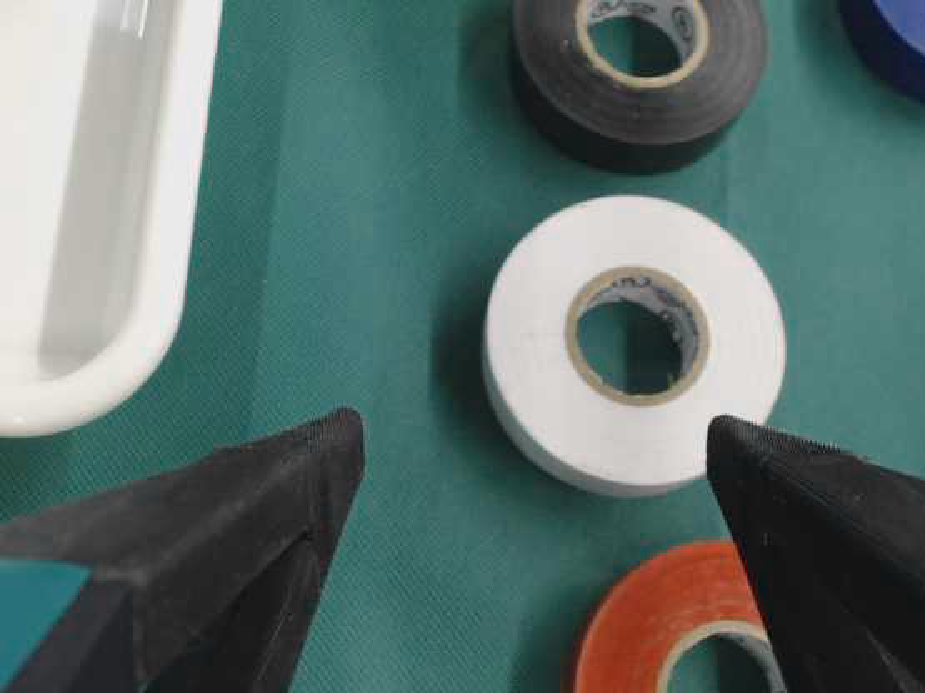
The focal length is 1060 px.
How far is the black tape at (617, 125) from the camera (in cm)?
28.9
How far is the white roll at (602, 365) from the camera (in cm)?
27.6
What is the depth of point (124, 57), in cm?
28.4
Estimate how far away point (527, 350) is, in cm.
26.1
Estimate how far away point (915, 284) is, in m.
0.299
